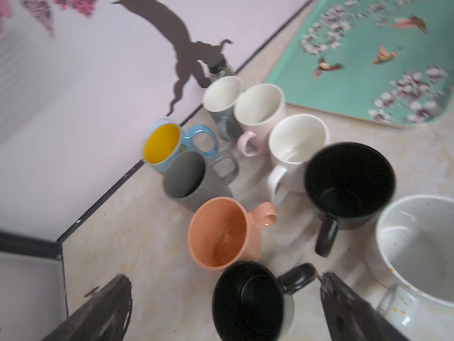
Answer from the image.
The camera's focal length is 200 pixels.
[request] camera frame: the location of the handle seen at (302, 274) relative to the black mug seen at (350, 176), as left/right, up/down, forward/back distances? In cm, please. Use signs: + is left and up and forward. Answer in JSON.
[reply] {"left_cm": 8.6, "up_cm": -10.1, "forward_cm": -5.1}
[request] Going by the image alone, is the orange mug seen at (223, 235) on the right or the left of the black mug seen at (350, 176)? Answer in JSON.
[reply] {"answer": "left"}
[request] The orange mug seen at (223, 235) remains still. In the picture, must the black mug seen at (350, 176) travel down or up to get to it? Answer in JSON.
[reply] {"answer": "down"}
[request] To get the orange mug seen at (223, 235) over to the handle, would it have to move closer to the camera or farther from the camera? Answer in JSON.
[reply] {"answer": "closer"}
